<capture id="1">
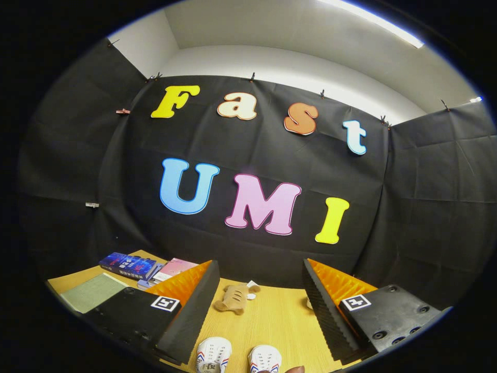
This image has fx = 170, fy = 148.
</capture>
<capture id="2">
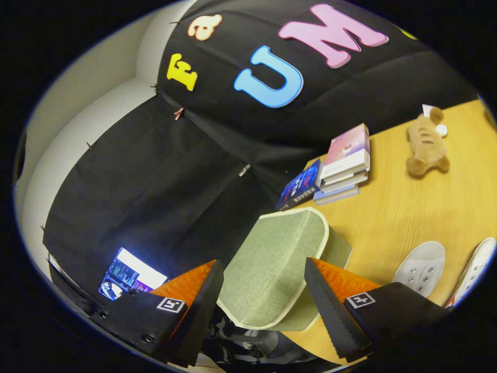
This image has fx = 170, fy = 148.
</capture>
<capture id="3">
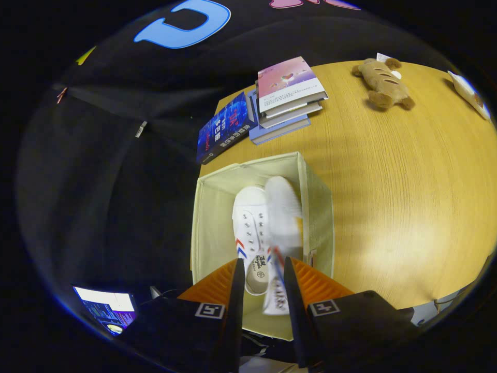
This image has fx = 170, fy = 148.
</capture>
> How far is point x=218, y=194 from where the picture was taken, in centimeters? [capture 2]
Approx. 113.8 cm
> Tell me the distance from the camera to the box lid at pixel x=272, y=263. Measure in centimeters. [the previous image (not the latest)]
Approx. 25.8 cm
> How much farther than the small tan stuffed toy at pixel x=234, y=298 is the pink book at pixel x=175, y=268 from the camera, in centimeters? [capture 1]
Approx. 10.0 cm
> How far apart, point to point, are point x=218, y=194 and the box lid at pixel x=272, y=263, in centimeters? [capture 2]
Approx. 91.7 cm
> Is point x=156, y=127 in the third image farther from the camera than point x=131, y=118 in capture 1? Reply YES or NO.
NO
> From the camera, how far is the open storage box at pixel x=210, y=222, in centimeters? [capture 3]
Approx. 30.0 cm
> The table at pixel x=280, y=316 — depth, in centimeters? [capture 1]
Approx. 44.7 cm
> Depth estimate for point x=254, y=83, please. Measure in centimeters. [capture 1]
Approx. 96.7 cm
